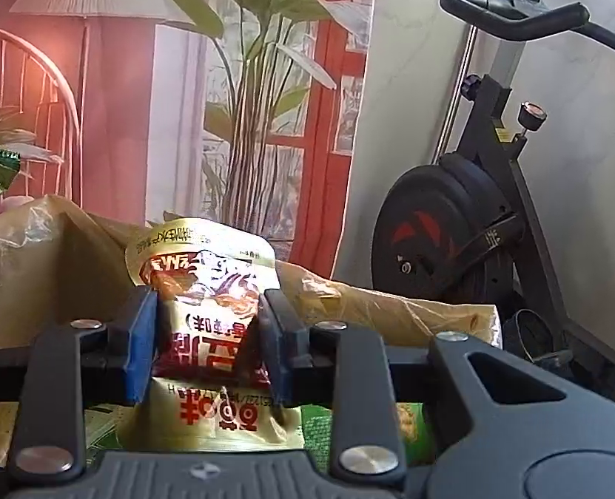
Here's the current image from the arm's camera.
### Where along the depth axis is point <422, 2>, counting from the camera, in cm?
117.7 centimeters

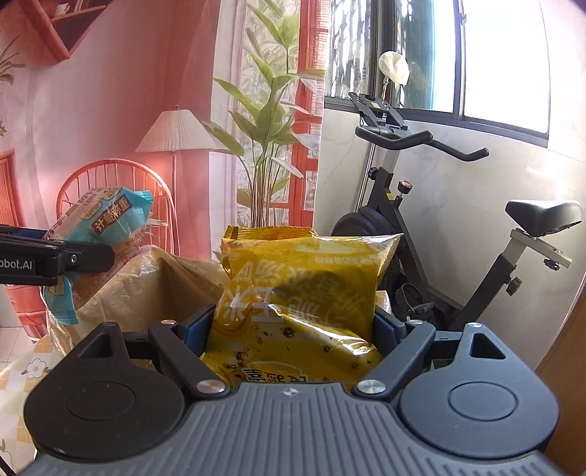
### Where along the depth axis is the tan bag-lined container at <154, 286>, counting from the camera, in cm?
29.9 centimeters

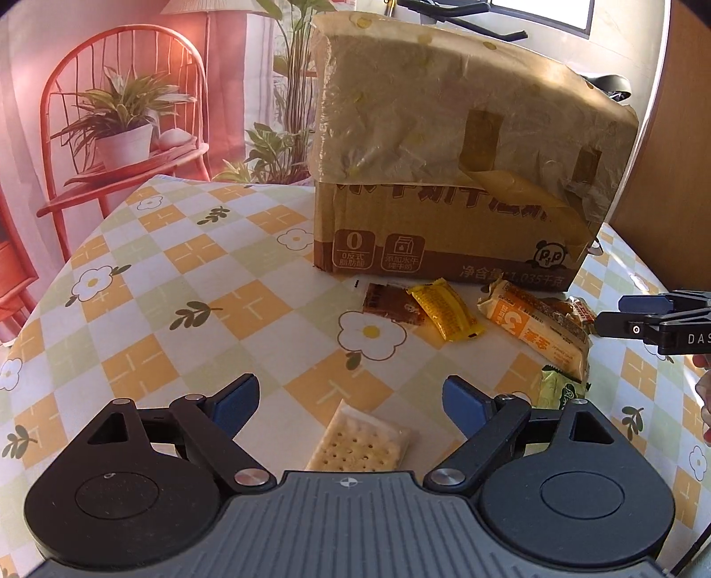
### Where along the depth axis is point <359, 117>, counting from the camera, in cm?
19.8 centimeters

